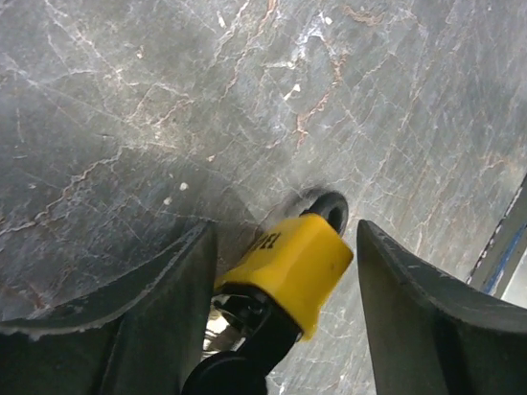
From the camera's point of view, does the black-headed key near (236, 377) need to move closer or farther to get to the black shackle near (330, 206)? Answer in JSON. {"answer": "farther"}
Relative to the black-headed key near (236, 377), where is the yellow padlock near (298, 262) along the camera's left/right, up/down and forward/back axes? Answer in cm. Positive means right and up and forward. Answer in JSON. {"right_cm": 1.8, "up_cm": 2.7, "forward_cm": 2.1}
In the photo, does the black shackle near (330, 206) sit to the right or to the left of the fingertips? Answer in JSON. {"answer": "right"}
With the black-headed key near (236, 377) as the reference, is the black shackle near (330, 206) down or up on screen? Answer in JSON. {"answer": "up"}
